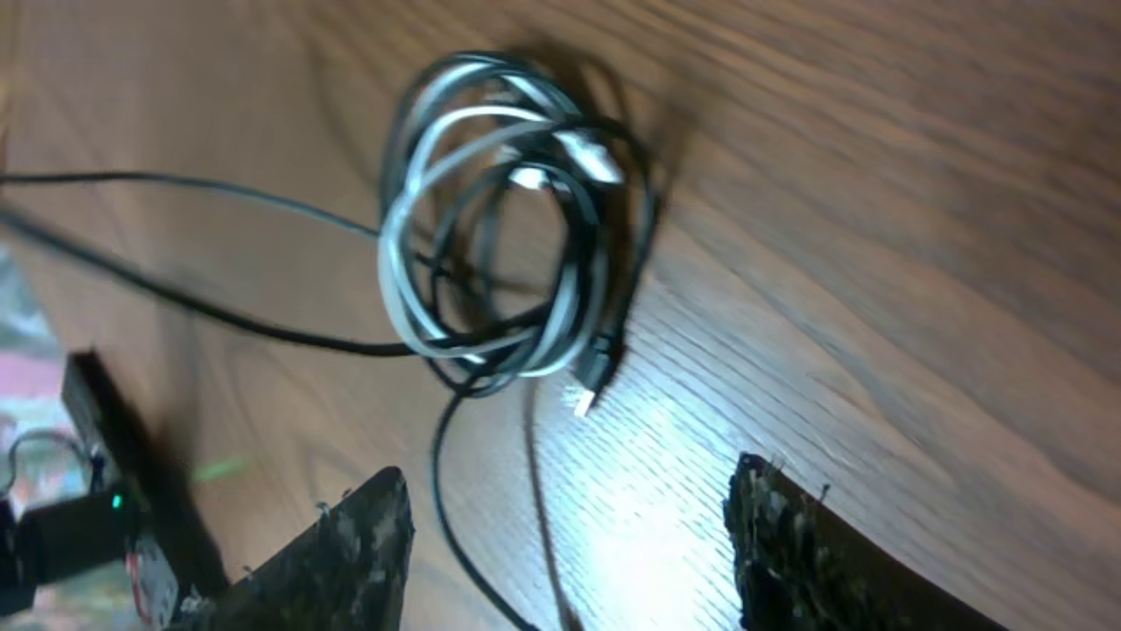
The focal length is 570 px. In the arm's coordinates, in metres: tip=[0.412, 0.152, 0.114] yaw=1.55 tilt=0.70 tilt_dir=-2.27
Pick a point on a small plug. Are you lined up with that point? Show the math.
Small plug: at (598, 361)
Where the gripper would land if lowered vertically: (750, 409)
Offset right in the picture ≈ -0.058 m
Offset up in the picture ≈ 0.014 m
Picture right, in the arm's axes = (cos(yaw), sin(yaw)) = (cos(1.55), sin(1.55)) = (0.021, 1.000)
Picture up, in the arm's axes = (-sin(yaw), cos(yaw)) = (-1.000, 0.021)
Move = offset right * picture right + offset up * picture up = -0.058 * (0.021, 1.000) + 0.014 * (-1.000, 0.021) = (-0.015, -0.058) m
Goal = tip + move = (0.412, 0.152) + (-0.015, -0.058) = (0.397, 0.094) m
Length of the move = sqrt((-0.015)^2 + (-0.058)^2) = 0.060 m
Lined up (within 0.02 m)? 0.060 >= 0.02, so no
